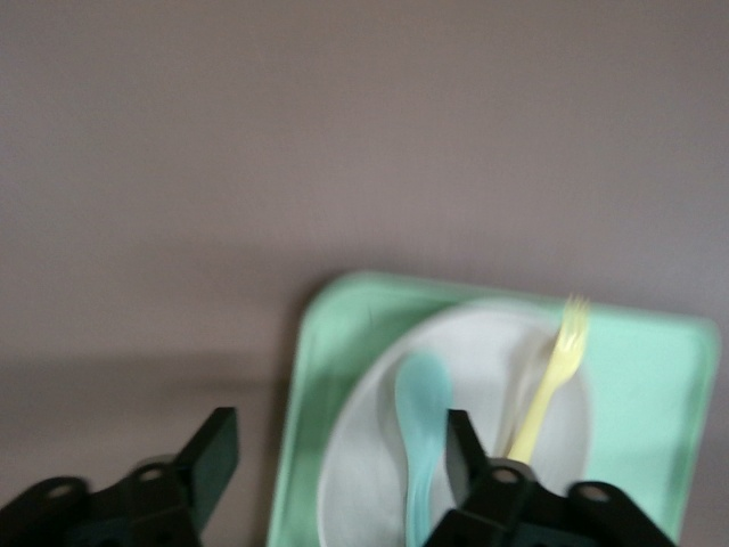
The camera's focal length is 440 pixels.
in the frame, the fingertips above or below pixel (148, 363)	Below
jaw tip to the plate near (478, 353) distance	4 inches
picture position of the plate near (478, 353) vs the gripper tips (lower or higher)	Higher
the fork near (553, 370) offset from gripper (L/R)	Right 4 inches
